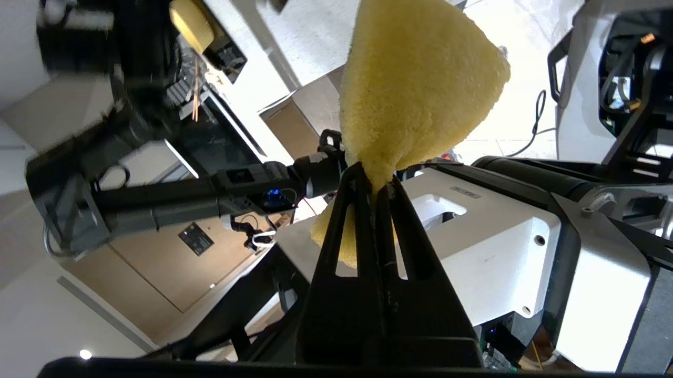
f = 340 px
(1) Give the depth of the spot at pixel (x=529, y=277) relative to the camera. [millimeters]
Solution: Approximately 369 mm.
(2) the camera and the spot at pixel (x=637, y=66) more than 500 mm apart? (yes/no)
Solution: yes
(3) Depth-wise, the spot at pixel (x=298, y=264) or the spot at pixel (x=588, y=100): which comes first?
Solution: The spot at pixel (x=298, y=264) is closer to the camera.
(4) dist the spot at pixel (x=94, y=229) to the spot at pixel (x=436, y=38) in millimeters?
Solution: It comes to 511 mm.
(5) For this photo, is the spot at pixel (x=94, y=229) or the spot at pixel (x=462, y=255) closer to the camera?
Solution: The spot at pixel (x=462, y=255), it seems.
(6) Tell me the distance from the viewpoint to the spot at pixel (x=436, y=38). [millimeters]
Solution: Estimated at 119 mm.
